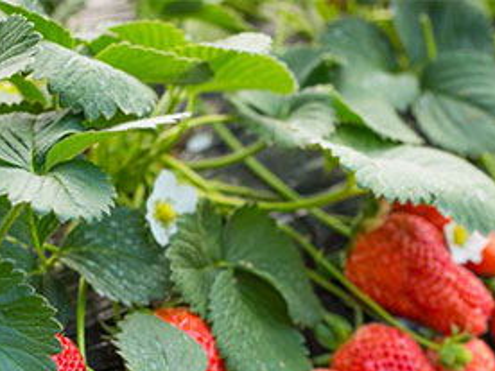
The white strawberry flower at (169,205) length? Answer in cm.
Approximately 2.3 cm.
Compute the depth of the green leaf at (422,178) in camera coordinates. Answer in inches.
Roughly 21.1 in.
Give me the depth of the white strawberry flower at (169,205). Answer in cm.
55.8 cm.
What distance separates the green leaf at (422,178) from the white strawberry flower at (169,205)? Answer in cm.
Roughly 8.4 cm.
